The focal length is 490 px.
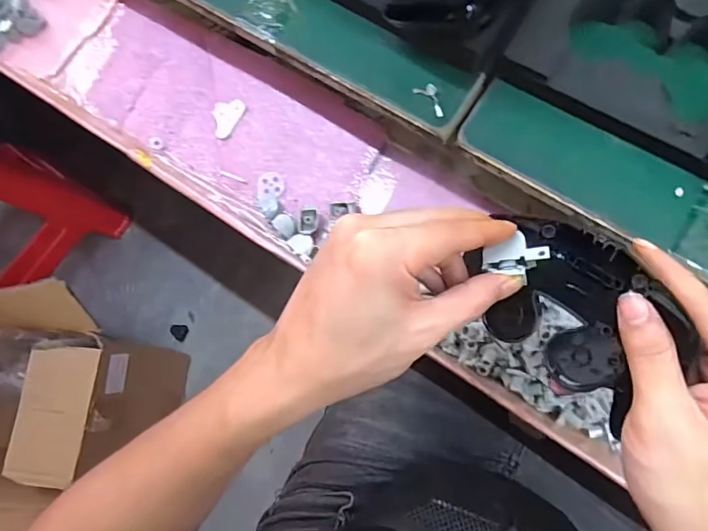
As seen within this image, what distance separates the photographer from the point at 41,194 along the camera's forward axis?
1118mm

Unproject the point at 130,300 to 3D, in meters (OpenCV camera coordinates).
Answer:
(-0.548, 0.086, 1.213)

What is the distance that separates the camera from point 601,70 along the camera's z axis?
14.60 inches

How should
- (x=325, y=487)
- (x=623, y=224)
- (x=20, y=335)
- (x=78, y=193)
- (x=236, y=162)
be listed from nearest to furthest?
(x=623, y=224) < (x=325, y=487) < (x=236, y=162) < (x=20, y=335) < (x=78, y=193)

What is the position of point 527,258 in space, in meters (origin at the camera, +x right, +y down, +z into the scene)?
(0.097, -0.004, 0.277)

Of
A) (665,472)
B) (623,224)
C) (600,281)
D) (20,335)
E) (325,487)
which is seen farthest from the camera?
(20,335)

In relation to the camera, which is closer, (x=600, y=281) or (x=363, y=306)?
(x=363, y=306)

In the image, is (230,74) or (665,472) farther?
(230,74)

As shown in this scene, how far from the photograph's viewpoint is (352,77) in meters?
0.420

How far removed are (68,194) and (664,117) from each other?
1200 mm

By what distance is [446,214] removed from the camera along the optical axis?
27.0 cm

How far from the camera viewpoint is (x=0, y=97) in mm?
1012

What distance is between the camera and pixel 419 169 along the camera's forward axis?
0.494 meters

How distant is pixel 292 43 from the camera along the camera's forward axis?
0.435 meters

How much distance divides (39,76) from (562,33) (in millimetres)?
570

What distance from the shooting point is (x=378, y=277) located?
228 millimetres

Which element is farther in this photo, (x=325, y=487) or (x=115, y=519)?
(x=325, y=487)

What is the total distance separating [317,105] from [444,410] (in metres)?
0.342

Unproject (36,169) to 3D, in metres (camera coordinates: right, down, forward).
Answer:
(-0.700, -0.212, 1.090)

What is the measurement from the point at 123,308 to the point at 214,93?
83.5 centimetres

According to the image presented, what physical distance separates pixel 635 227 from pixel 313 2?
1.061 ft

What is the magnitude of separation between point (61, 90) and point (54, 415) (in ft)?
1.810

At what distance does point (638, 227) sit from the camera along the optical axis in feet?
1.189
